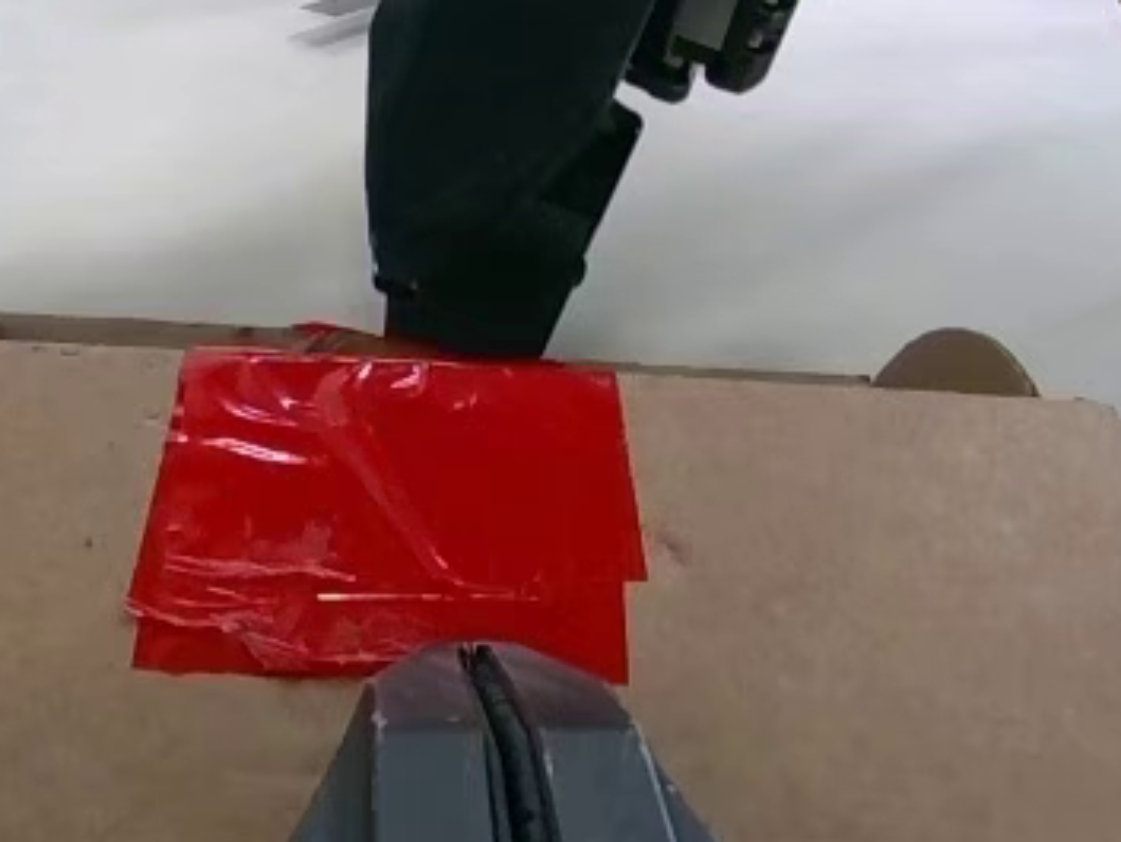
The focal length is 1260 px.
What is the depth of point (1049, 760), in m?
0.104
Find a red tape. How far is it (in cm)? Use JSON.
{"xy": [357, 513], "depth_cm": 11.8}
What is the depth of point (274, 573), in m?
0.113
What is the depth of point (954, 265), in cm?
23.2
